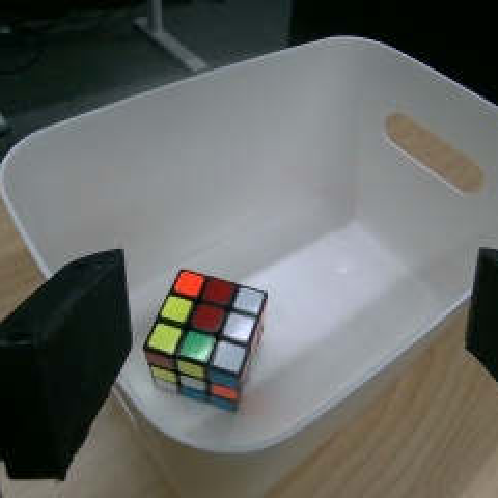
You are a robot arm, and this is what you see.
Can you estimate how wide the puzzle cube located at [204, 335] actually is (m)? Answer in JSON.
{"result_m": 0.056}

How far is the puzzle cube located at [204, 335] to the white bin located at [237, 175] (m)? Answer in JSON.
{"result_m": 0.130}

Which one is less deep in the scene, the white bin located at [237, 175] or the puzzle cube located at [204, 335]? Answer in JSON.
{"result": "puzzle cube"}

